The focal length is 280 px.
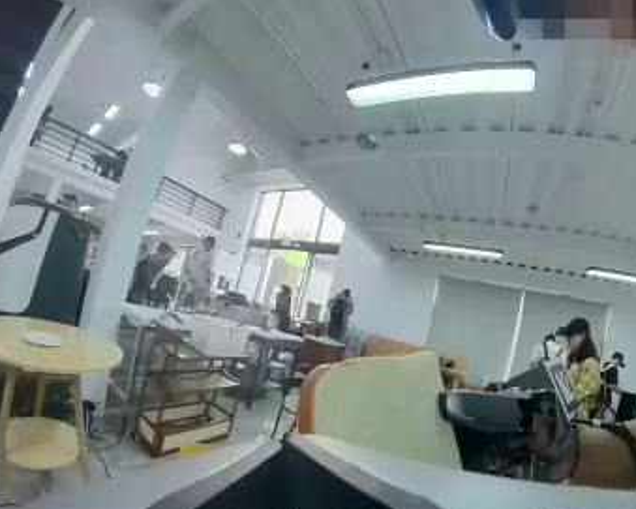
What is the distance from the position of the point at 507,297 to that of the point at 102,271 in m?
5.88

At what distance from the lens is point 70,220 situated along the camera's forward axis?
1.54m

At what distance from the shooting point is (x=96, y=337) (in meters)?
1.01

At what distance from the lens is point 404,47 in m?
1.68

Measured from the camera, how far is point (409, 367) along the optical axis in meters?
0.21

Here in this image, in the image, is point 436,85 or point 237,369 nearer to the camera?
point 436,85

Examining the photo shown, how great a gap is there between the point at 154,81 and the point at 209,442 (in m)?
6.84

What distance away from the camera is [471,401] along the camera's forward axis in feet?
0.65

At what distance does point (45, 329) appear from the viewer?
0.81 m

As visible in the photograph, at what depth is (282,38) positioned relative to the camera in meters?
1.78

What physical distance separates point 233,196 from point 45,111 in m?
5.20

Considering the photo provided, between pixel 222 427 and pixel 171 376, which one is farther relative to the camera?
pixel 222 427

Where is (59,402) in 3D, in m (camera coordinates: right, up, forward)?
(-1.313, -0.716, 0.970)

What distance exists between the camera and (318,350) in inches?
134.10

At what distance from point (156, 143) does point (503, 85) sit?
2.10 m

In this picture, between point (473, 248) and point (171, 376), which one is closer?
point (171, 376)

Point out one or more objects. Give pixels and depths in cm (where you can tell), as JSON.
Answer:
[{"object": "round yellow table", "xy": [19, 359]}, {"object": "bread", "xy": [383, 406], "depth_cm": 17.8}]

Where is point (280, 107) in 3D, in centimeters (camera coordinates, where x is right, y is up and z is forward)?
(-32.3, 136.6, 253.2)
